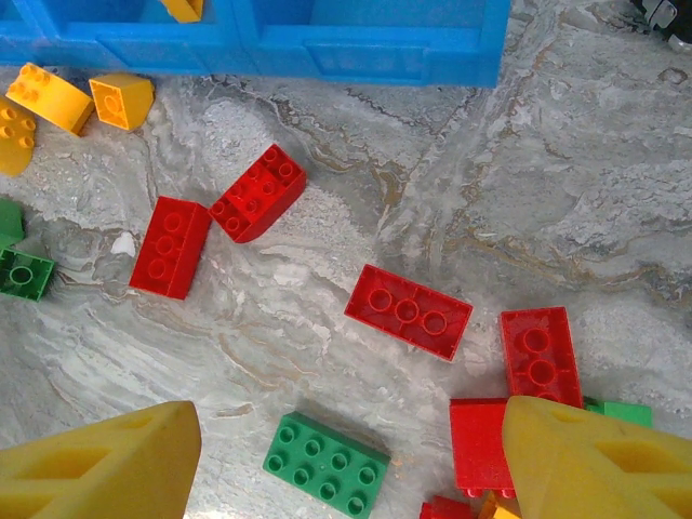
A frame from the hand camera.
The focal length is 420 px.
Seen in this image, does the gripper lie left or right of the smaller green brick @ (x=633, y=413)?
left
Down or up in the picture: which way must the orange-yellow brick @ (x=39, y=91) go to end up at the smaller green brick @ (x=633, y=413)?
down
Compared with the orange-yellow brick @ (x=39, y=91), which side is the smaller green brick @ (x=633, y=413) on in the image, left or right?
right
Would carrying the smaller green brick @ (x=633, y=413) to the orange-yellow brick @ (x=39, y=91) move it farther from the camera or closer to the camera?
farther
